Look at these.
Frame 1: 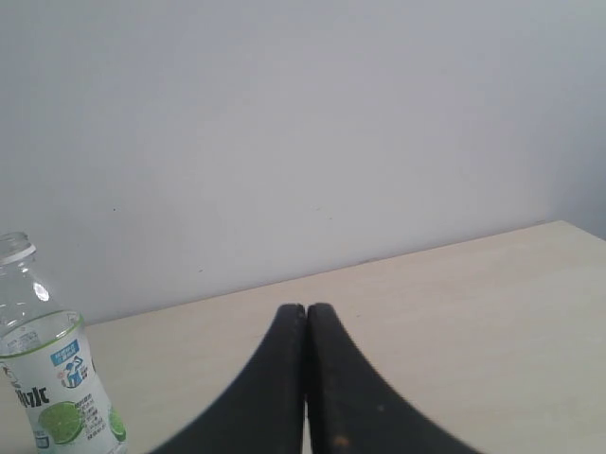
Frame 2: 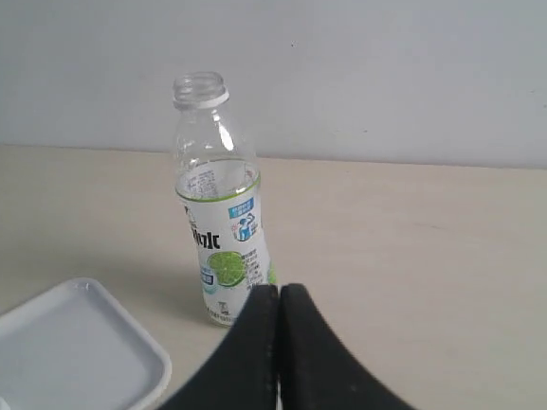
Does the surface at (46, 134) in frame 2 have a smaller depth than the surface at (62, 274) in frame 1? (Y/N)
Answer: N
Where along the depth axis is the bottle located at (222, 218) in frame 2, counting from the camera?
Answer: 378 mm
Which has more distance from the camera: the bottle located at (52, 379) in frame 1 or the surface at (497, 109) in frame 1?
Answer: The surface at (497, 109) in frame 1
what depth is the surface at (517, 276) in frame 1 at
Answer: 615 mm
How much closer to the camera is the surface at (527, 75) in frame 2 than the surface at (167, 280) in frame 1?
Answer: 177 mm
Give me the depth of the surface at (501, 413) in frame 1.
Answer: 407 mm
